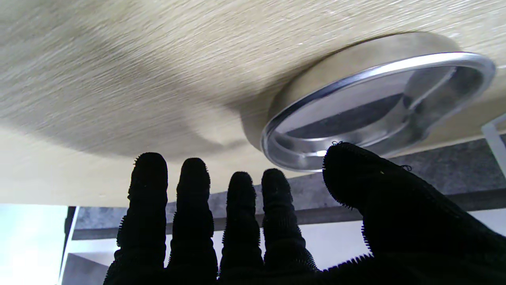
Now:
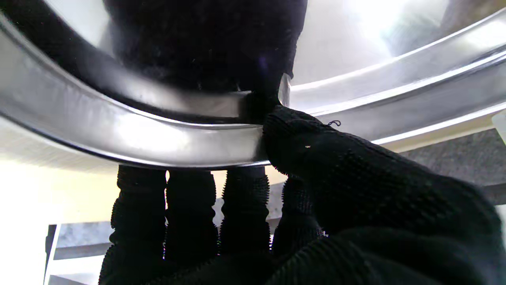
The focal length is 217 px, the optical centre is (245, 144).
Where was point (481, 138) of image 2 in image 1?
[476, 146]
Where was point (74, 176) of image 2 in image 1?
[105, 161]
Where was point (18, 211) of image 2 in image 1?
[50, 191]
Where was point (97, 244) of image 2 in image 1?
[111, 228]
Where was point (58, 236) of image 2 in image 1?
[76, 218]
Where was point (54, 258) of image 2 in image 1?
[73, 238]
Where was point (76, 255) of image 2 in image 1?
[92, 237]
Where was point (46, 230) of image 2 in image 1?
[65, 212]
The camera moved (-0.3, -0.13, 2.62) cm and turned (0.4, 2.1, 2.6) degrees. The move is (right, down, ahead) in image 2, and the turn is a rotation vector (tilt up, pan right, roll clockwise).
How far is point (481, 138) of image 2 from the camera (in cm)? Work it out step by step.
In image 1: (476, 146)
Lens distortion: too large to triangulate
Estimated depth ≈ 28.4 cm
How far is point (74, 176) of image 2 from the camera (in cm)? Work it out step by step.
In image 1: (105, 161)
Lens distortion: small
Without the rotation = (105, 161) rotated by (-0.4, -2.1, -2.6) degrees = (94, 170)
Parallax in x = 94 - 74 = 20 px
Pixels from centre = 94 - 245 = -151 px
Depth = (focal length × move right - pixels from centre × move ahead) / parallax = (217 × (-0.3) - (-151) × 2.62) / 20 = (-65.1 - (-395.62)) / 20 = 330.52 / 20 = 16.5 cm
